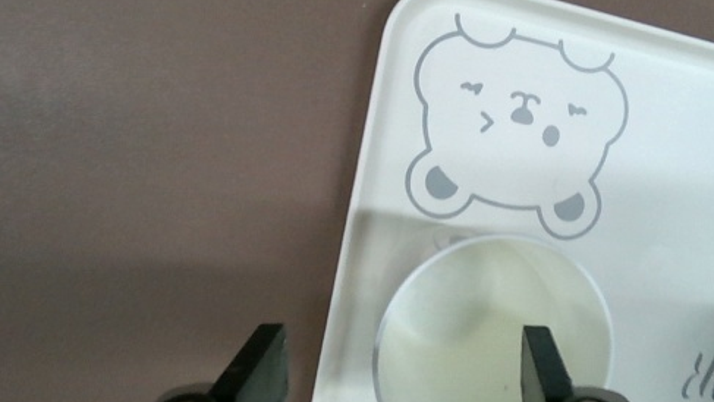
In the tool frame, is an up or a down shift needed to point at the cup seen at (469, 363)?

down

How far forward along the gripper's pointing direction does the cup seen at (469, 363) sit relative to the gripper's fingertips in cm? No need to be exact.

8

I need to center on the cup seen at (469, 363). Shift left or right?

right

